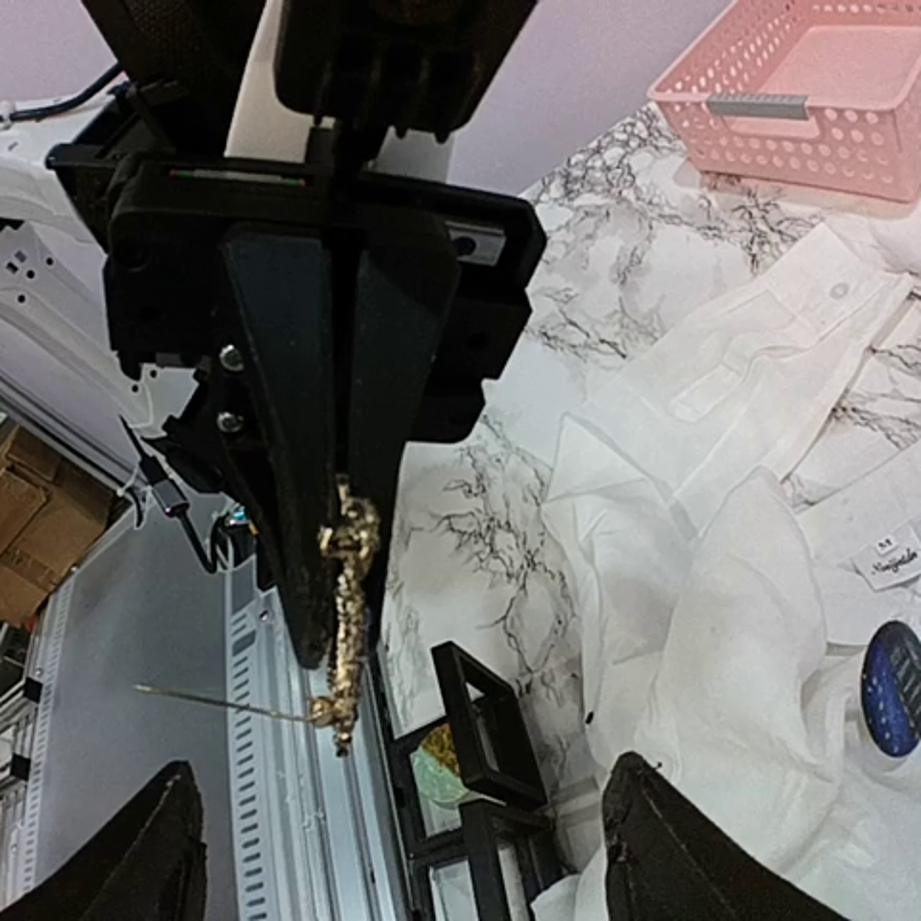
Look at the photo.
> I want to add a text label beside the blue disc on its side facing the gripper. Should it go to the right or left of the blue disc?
Left.
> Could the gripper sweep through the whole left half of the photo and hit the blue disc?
No.
